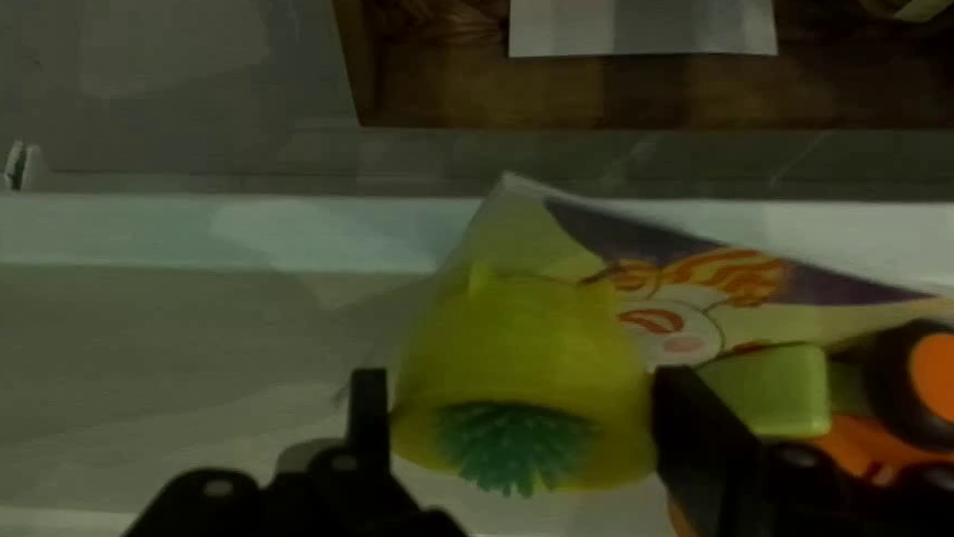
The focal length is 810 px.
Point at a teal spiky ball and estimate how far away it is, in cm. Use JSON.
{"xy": [513, 446], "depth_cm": 16.5}
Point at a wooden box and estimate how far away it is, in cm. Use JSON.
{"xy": [870, 83], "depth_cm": 38.0}
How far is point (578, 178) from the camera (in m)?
0.463
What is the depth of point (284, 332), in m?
0.210
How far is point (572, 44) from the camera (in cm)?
40.0
